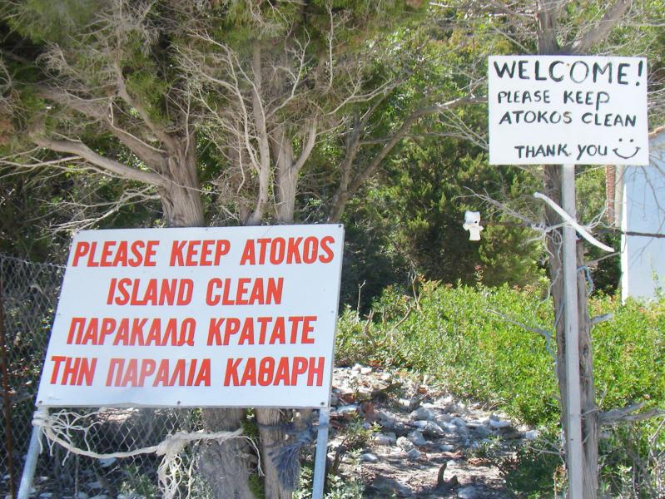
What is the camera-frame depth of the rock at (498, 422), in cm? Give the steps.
Edges: (489, 418), (511, 426)
Physical size across the view ≈ 24.4 cm
Size in the image = √((511 - 489)² + (426 - 418)²) = 23 px
Focal length ≈ 720 px
Depth = focal length × physical size / size in the image = 720 × 24.4 / 23 = 763.8 cm
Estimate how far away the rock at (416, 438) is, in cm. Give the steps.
Edges: (410, 432), (425, 444)
Physical size across the view ≈ 19.3 cm
Size in the image = √((425 - 410)² + (444 - 432)²) = 19 px
Depth = focal length × physical size / size in the image = 720 × 19.3 / 19 = 731.4 cm
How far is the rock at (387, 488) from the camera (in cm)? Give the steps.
Edges: (368, 484), (412, 496)
Physical size across the view ≈ 36.6 cm
Size in the image = √((412 - 368)² + (496 - 484)²) = 46 px
Depth = focal length × physical size / size in the image = 720 × 36.6 / 46 = 572.9 cm
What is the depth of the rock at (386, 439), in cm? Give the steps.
Edges: (373, 439), (396, 439)
Physical size across the view ≈ 22.0 cm
Size in the image = 396 - 373 = 23 px
Depth = focal length × physical size / size in the image = 720 × 22.0 / 23 = 688.7 cm
